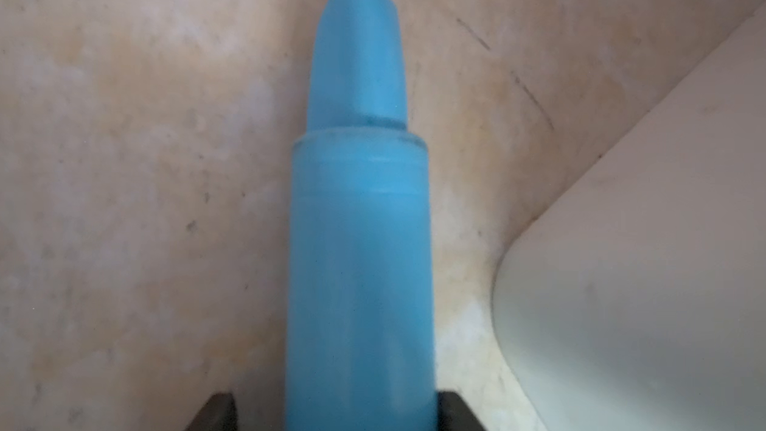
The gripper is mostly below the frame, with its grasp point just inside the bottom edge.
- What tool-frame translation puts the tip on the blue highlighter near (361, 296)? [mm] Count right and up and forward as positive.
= (6, 34, 0)
